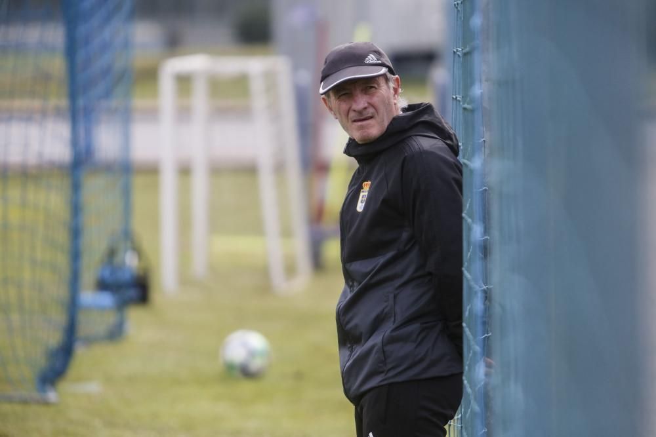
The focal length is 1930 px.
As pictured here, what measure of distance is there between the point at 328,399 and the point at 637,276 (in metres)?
10.3

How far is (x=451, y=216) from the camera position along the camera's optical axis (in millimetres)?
5547

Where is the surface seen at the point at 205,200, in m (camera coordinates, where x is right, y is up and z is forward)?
(-1.31, 0.19, 20.56)

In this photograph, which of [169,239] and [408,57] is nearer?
[169,239]

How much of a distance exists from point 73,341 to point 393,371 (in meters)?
7.56

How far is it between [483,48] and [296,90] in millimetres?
17159

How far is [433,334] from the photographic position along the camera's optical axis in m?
5.68

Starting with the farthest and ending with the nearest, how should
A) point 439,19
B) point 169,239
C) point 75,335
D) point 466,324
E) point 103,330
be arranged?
1. point 439,19
2. point 169,239
3. point 103,330
4. point 75,335
5. point 466,324

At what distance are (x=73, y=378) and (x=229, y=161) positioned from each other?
28000 millimetres

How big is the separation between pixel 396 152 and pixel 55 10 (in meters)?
7.40

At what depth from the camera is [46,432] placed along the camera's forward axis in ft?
36.6

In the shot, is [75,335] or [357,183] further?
[75,335]

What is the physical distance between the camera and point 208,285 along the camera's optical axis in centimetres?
2042

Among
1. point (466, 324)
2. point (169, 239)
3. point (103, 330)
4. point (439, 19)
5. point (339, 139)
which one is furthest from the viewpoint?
point (439, 19)

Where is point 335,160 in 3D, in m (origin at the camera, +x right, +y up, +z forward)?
(0.10, 0.73, 24.30)

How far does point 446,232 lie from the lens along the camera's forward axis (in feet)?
18.2

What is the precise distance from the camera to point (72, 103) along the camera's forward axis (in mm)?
12664

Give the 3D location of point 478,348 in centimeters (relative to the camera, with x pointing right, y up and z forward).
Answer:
(41, -35, 520)

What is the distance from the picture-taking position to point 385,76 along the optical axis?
5.87 metres

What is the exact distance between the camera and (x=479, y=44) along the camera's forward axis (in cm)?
513

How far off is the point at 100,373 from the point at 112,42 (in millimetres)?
2764

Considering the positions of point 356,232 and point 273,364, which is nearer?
point 356,232

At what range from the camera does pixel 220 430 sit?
1148cm
